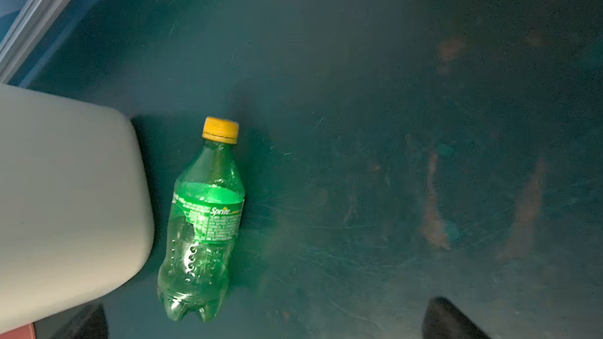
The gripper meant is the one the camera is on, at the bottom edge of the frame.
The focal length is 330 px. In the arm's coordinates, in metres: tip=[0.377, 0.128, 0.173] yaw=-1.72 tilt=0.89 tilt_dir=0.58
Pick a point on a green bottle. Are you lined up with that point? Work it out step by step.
Green bottle: pixel (203, 226)
Spot straight below the gripper: (407, 240)
Offset right in the image ≈ -0.141 m
Offset up in the image ≈ 0.003 m
Image right, in the arm's axes = (cos(yaw), sin(yaw)) = (cos(-1.72), sin(-1.72)) = (-0.149, -0.989)
Image up, in the arm's axes = (-sin(yaw), cos(yaw)) = (0.989, -0.149)
Move = offset right × image right + offset up × image up = -0.141 × (-0.149, -0.989) + 0.003 × (0.989, -0.149) = (0.024, 0.139) m
Goal = tip + move = (0.377, 0.128) + (0.024, 0.139) = (0.401, 0.267) m
Distance to move = √(0.024² + 0.139²) = 0.141 m
Lined up (within 0.02 m)? 0.141 ≥ 0.02, so no
